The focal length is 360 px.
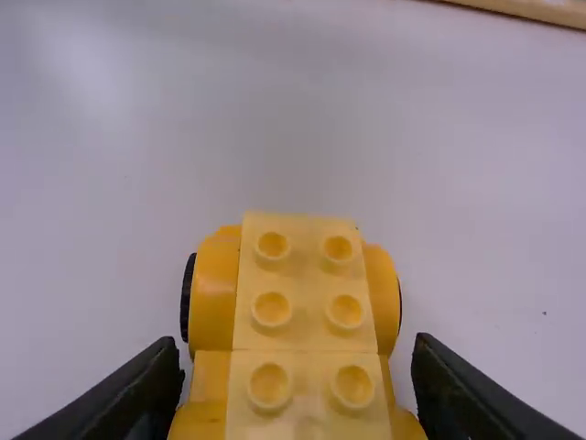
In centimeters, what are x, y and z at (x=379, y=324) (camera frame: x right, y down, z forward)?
(2.1, 2.4, 8.7)

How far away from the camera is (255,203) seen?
0.152 metres

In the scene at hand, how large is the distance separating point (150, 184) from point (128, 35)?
0.137m

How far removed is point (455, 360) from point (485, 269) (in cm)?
8.2

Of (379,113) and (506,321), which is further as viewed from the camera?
(379,113)

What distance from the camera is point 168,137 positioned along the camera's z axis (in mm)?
172

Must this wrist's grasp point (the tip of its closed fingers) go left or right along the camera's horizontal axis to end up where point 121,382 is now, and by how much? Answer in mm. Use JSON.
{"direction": "left", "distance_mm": 34}

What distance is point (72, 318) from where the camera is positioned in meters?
0.113

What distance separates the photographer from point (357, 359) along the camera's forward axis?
0.071 metres

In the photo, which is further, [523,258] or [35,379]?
[523,258]

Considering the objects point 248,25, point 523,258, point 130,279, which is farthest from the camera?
point 248,25

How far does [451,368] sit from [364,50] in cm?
23.9

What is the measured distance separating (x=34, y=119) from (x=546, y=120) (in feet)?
0.946

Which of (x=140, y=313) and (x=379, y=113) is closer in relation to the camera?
(x=140, y=313)

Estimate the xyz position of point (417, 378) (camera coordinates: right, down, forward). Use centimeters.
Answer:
(3.1, 3.9, 9.1)

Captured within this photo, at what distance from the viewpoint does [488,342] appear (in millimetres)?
125

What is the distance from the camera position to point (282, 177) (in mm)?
164

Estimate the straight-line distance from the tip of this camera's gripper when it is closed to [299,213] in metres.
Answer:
0.069

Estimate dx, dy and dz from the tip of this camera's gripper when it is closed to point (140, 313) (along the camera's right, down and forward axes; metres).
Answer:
(-0.051, -0.006, 0.022)

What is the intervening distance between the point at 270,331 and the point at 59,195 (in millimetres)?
118

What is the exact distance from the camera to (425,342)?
86mm

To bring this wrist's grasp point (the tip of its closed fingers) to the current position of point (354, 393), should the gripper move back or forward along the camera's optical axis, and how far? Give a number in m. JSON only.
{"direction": "back", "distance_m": 0.026}

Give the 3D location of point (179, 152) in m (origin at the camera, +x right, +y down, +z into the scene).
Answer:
(-0.053, -0.033, 0.166)

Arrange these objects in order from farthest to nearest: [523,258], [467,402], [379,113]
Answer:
[379,113] → [523,258] → [467,402]

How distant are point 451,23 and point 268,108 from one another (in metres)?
0.218

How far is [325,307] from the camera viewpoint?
7.7 cm

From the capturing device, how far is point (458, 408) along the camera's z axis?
0.227 ft
